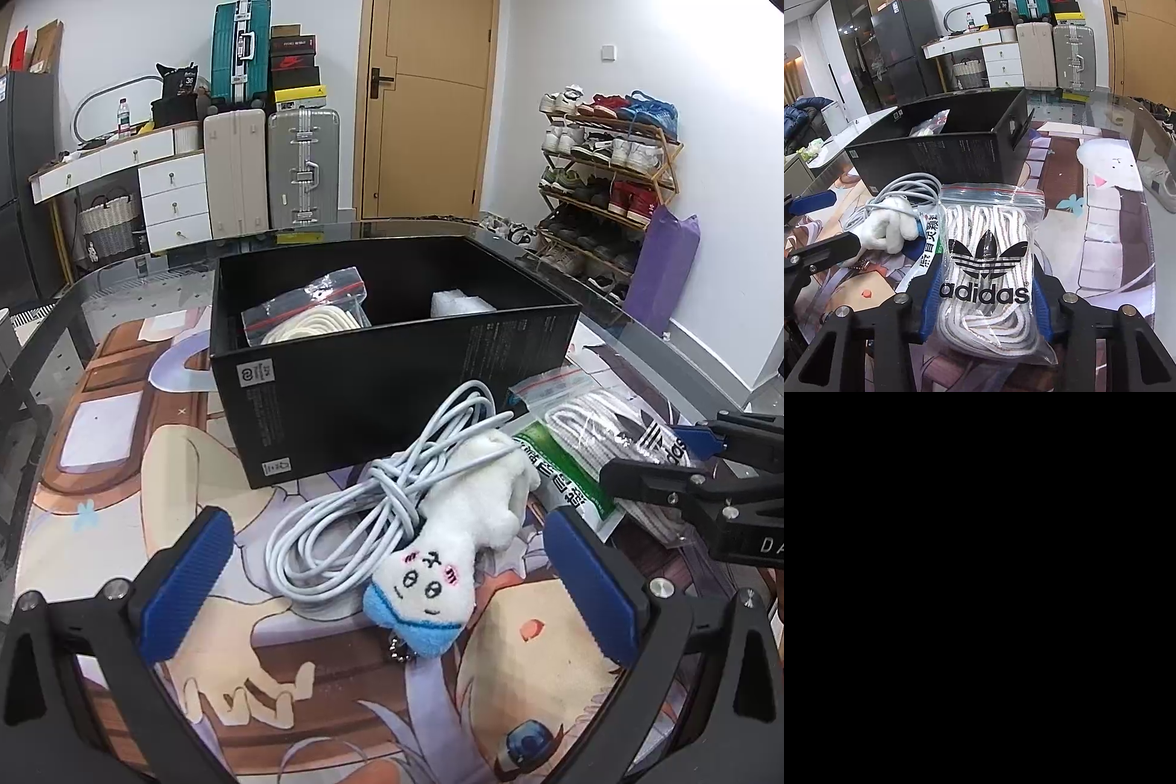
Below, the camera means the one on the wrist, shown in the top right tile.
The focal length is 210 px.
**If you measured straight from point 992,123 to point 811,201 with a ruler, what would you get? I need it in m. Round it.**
0.23m

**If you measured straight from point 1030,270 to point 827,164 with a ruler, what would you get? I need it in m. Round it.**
0.96m

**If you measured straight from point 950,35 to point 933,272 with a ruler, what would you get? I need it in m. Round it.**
2.28m

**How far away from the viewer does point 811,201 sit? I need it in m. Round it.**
0.17m

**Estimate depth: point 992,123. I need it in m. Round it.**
0.24m

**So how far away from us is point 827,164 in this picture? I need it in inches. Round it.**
28in

